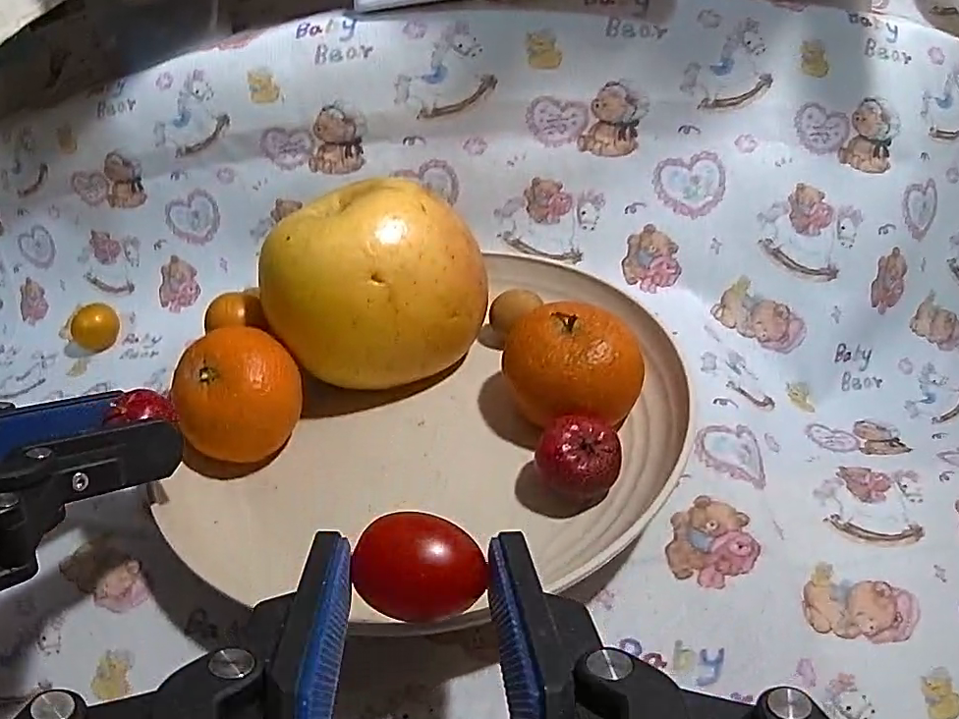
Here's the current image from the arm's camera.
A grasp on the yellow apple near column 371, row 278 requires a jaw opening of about 8.2 cm.
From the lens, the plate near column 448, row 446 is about 21.4 cm away.
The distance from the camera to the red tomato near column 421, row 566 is 11.4 cm.
